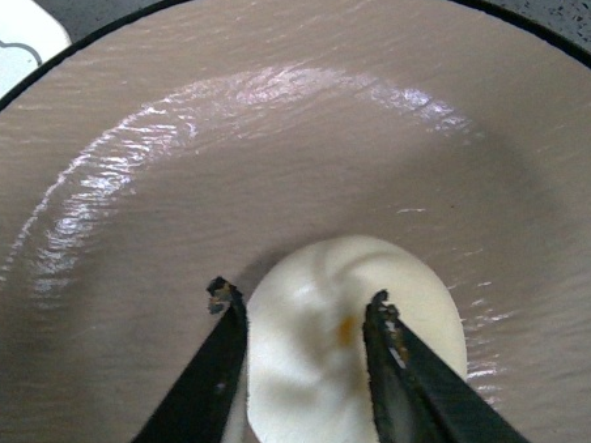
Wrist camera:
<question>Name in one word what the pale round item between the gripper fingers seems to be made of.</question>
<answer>Dough</answer>
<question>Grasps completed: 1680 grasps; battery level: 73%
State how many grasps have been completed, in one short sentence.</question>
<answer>1680 grasps have been completed.</answer>
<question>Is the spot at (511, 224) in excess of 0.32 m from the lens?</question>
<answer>no</answer>
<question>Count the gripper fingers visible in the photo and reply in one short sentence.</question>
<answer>There are two gripper fingers visible.</answer>
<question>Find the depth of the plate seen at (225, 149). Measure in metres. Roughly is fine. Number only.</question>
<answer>0.17</answer>
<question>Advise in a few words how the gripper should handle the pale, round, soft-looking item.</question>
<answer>Pinch it gently by the edge.</answer>
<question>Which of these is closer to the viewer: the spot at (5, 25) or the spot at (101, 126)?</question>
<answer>spot at (101, 126)</answer>
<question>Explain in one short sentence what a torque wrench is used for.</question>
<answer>A torque wrench is used to tighten a bolt or nut to a specific torque.</answer>
